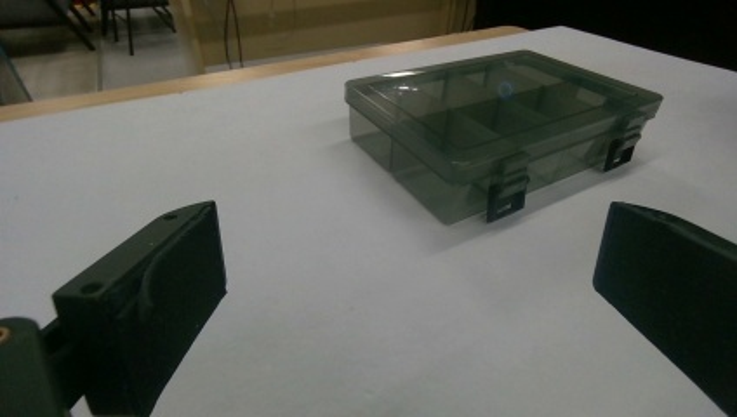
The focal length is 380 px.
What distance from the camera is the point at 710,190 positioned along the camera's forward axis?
26.7 centimetres

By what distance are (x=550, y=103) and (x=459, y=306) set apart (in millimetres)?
201

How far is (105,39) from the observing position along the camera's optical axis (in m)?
2.830

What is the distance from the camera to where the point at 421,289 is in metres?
0.192

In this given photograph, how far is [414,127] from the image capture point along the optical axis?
0.796 ft

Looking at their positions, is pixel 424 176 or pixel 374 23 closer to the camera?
pixel 424 176

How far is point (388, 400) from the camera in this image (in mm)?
148

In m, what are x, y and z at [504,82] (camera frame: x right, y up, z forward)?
(0.120, 0.111, 0.330)

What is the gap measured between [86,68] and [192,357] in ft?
9.529

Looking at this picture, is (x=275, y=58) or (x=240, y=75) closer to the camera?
(x=240, y=75)

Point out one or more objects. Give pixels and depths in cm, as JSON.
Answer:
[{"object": "box", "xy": [501, 122], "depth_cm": 28.6}]

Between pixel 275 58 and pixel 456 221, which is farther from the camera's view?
pixel 275 58

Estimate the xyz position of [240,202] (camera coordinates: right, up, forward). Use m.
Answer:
(-0.082, 0.004, 0.243)

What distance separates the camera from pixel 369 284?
19.4 centimetres

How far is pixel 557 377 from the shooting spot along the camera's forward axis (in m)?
0.157

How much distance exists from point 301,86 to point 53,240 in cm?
25.9

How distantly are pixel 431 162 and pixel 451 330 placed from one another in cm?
9.2

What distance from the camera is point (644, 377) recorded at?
158 millimetres
